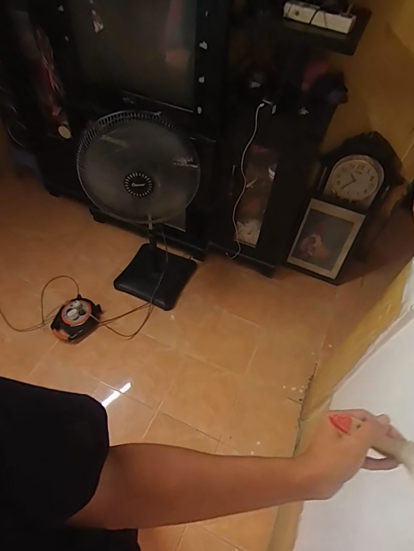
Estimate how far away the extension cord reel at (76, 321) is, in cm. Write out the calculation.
Opposite edges: (87, 298), (65, 342)
Physical size ≈ 23.6 cm
Size in the image = √((87 - 65)² + (342 - 298)²) = 49 px
Focal length ≈ 350 px
Depth = focal length × physical size / size in the image = 350 × 23.6 / 49 = 168.6 cm
